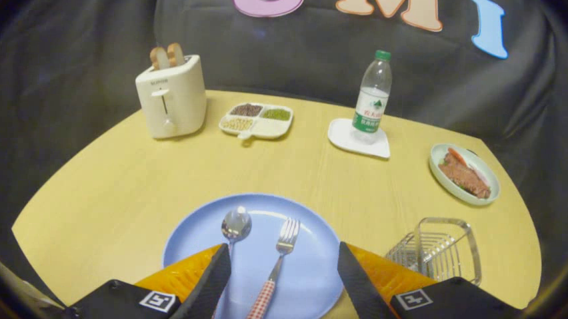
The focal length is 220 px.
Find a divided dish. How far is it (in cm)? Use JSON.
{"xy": [257, 119], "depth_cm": 48.6}
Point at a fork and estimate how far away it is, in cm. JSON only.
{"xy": [273, 278], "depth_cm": 21.3}
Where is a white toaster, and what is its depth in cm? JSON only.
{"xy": [171, 98], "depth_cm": 37.5}
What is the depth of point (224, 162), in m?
0.379
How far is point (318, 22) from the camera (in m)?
0.498
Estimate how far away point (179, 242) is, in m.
0.225
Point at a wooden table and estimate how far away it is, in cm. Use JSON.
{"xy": [125, 194], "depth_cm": 29.2}
